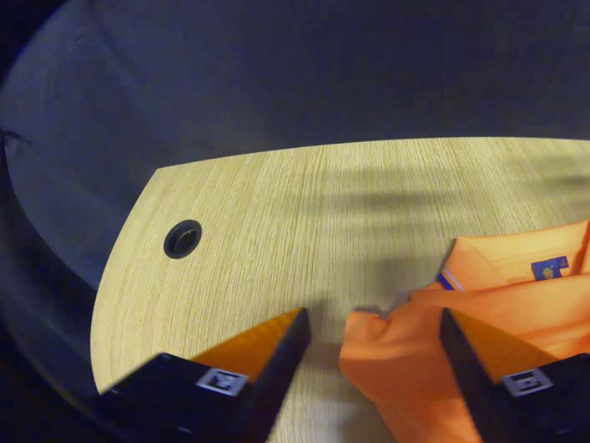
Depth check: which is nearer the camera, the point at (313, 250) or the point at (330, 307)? point at (330, 307)
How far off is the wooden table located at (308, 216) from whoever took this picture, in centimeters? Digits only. 28.5
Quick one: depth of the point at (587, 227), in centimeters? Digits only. 14.6
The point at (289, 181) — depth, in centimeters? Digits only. 32.8
